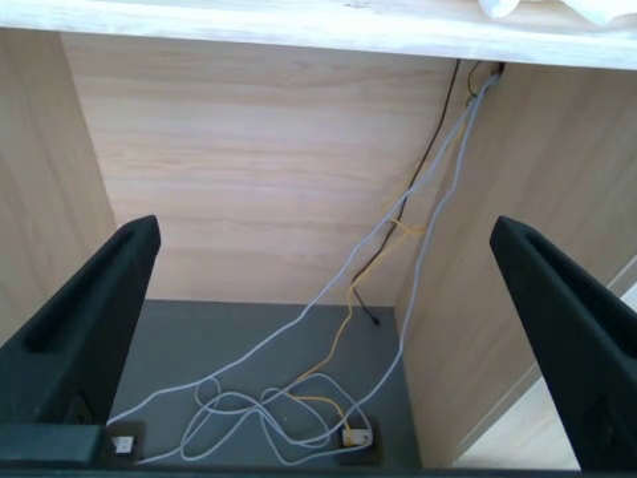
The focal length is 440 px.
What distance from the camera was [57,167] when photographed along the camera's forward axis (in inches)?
30.32

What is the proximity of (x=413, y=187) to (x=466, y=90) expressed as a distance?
0.787ft

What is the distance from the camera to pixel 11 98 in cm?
63.0

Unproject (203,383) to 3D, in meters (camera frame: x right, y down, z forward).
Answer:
(-0.293, 0.368, 1.120)

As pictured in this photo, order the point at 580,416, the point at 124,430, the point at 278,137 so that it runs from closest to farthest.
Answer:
the point at 580,416 → the point at 278,137 → the point at 124,430

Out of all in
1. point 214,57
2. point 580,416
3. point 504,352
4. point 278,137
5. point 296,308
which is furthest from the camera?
point 296,308

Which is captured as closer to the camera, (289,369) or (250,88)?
(250,88)

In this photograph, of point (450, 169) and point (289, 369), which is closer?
point (450, 169)

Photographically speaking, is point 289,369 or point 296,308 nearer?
point 289,369

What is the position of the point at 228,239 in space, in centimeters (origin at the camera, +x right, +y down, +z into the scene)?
(-22.7, 0.4, 112.0)

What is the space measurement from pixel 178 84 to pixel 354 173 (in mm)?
406

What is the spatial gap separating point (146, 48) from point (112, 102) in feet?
0.45

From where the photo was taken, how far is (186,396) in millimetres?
1095

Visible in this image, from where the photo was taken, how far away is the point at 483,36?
280 millimetres

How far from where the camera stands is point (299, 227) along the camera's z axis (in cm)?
110.5

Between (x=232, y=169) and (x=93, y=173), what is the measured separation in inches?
11.39

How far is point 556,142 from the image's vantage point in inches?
25.12

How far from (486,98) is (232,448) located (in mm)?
923

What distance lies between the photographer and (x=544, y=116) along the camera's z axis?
667 millimetres

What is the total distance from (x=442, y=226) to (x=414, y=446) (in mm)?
538

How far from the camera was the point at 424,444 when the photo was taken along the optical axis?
1.05m

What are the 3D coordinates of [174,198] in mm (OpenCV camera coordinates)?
(-334, -92, 1022)

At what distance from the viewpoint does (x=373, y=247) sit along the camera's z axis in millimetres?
1154
